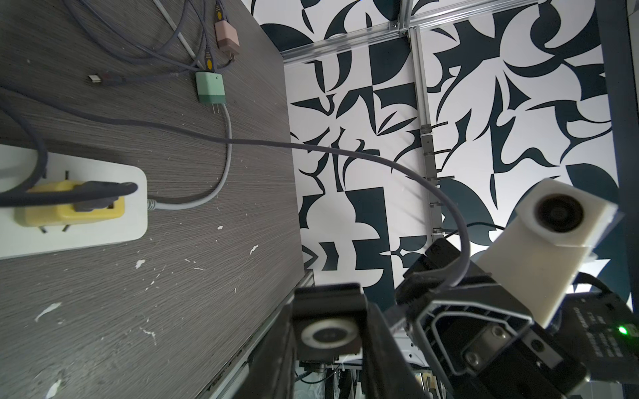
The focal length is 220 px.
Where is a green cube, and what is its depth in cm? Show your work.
Position in the image: (210, 88)
Edge pixels: (196, 89), (223, 86)
Span in the image = √((223 - 196)² + (89 - 86)²) = 27 px
Actual span ≈ 4.3 cm
Depth = focal length × actual span / span in the image = 220 × 4.3 / 27 = 35.0 cm
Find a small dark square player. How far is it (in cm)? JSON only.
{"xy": [326, 339], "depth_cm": 8.4}
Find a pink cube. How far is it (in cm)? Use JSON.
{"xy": [227, 35], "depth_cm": 42.7}
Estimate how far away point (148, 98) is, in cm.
28.6
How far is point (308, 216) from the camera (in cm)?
83.3
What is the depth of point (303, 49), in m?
0.80
